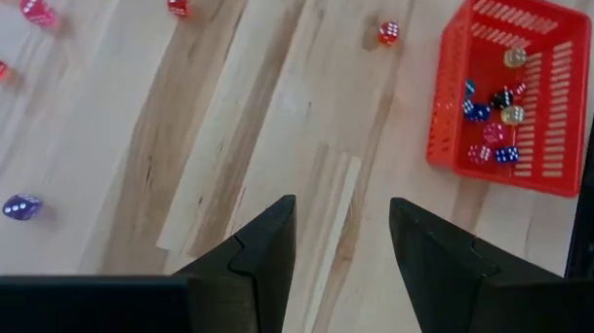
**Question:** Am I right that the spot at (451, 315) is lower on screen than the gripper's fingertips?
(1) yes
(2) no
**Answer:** 1

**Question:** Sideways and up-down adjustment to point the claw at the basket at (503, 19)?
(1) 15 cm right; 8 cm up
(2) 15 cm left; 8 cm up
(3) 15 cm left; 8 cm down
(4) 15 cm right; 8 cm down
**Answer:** 1

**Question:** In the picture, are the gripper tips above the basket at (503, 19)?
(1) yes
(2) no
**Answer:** 2

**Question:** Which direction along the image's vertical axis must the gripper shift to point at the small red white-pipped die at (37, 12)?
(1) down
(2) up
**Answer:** 2

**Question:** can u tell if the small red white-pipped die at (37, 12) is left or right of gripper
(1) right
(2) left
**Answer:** 2

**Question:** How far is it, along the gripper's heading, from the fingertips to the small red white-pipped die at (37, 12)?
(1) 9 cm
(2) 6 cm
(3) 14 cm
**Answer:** 3

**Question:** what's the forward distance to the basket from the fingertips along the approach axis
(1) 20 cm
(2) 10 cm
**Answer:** 1

